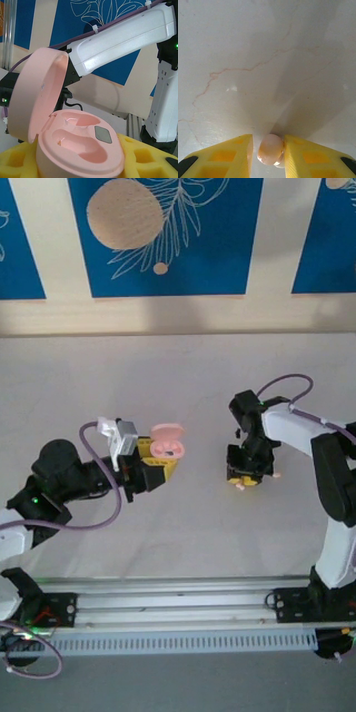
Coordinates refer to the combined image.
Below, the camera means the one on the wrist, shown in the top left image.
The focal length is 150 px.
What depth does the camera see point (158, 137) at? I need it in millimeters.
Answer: 358
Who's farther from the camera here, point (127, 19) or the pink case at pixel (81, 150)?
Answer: point (127, 19)
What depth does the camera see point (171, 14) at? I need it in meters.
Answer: 0.23
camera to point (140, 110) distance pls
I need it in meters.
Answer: 0.74
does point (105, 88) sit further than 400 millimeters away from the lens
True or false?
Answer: True.
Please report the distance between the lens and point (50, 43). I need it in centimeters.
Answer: 73
